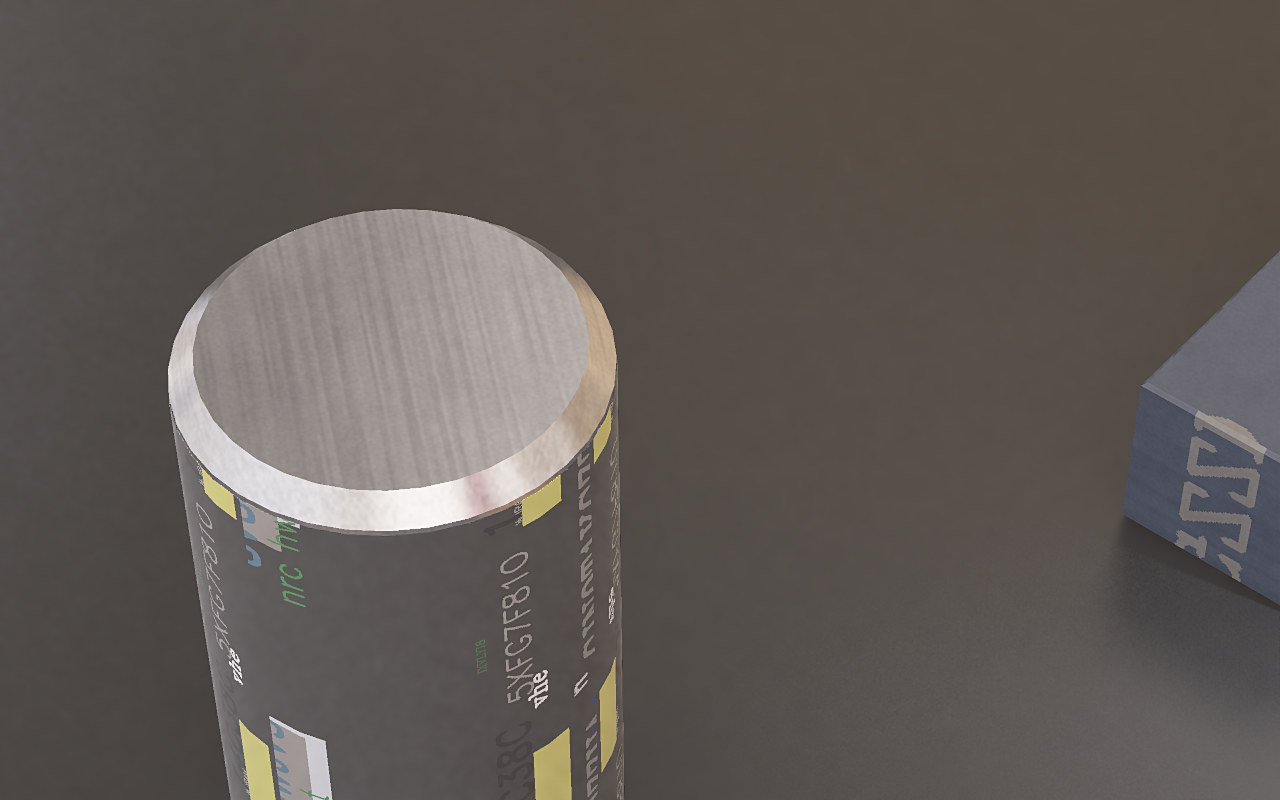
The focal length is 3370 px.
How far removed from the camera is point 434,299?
0.499 meters

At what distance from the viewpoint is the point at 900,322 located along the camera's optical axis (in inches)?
26.28

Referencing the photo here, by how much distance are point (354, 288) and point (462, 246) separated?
0.059 ft

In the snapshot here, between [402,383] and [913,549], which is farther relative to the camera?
[913,549]

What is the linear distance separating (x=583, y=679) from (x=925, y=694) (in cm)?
10.3

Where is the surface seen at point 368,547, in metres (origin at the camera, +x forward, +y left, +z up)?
(0.475, 0.038, -0.021)

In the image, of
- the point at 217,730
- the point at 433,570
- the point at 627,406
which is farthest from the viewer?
the point at 627,406

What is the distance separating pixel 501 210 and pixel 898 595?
0.129 m

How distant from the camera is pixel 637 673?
60.6cm

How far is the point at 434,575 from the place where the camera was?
480 mm

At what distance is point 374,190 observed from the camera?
69.5 centimetres

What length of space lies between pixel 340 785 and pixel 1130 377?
20.9cm

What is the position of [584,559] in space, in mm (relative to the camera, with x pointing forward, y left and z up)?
(501, 8, -24)

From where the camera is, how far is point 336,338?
1.619 ft

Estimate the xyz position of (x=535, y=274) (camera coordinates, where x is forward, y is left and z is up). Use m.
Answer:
(0.502, 0.016, 0.019)

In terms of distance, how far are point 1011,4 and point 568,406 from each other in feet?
0.924

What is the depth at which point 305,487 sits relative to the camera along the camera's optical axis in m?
0.474

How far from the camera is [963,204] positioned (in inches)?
27.21

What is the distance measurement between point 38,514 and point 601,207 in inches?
5.30

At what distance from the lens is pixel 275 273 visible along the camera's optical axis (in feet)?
1.650

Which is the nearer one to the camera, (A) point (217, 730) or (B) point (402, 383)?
(B) point (402, 383)

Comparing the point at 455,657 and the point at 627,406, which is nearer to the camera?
the point at 455,657

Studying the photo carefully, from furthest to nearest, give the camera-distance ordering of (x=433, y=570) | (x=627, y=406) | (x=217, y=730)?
(x=627, y=406) → (x=217, y=730) → (x=433, y=570)
